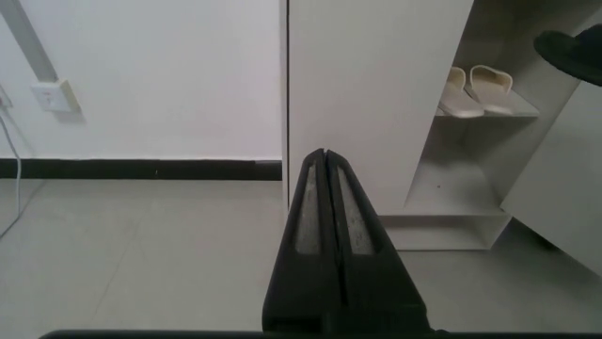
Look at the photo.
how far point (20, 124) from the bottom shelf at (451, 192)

Just about 113 centimeters.

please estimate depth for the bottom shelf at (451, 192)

About 73 centimeters.

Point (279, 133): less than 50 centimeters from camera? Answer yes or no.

No

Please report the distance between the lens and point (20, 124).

The camera is 83 centimeters from point (20, 124).

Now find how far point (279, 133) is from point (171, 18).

roughly 36 centimeters

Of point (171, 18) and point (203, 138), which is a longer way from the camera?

I'd go with point (203, 138).

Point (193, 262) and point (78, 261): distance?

I'd say 27 centimeters.

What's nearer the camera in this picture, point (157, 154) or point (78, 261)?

Looks like point (78, 261).

